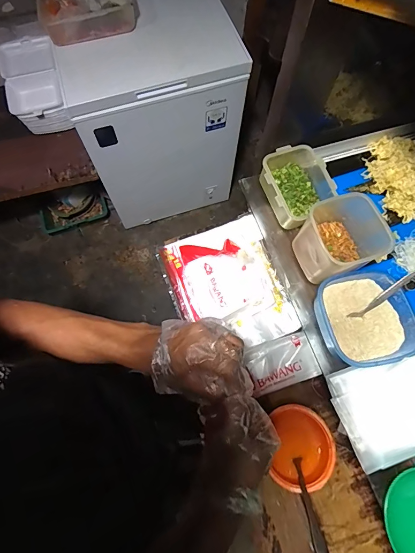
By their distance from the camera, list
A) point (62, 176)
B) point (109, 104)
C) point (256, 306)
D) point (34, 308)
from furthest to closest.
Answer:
point (62, 176), point (109, 104), point (256, 306), point (34, 308)

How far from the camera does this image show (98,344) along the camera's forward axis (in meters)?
0.440

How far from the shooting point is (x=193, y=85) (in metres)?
0.925

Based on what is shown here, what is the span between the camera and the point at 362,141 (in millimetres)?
604

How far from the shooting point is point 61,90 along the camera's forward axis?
3.285 feet

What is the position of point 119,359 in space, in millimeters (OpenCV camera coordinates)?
(-111, 99, 440)

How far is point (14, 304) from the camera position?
444 mm

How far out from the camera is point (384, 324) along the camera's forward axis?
19.89 inches

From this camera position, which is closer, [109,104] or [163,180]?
[109,104]

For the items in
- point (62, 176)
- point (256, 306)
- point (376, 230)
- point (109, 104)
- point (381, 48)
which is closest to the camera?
point (376, 230)

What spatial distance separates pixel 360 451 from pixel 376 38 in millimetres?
825

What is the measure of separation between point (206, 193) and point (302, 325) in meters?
1.054

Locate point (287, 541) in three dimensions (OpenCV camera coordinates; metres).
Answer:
(0.116, 0.381, 0.575)

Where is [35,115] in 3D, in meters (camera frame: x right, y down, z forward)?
(-0.577, -0.542, 1.040)

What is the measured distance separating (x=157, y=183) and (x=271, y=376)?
0.991 metres

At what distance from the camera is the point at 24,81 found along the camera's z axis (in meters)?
1.020

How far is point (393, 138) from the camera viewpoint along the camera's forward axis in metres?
0.607

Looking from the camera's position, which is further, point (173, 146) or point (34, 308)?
point (173, 146)

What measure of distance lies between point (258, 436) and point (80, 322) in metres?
0.254

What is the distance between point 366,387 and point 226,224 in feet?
1.240

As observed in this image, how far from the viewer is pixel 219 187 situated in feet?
4.993

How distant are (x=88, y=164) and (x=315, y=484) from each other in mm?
1117
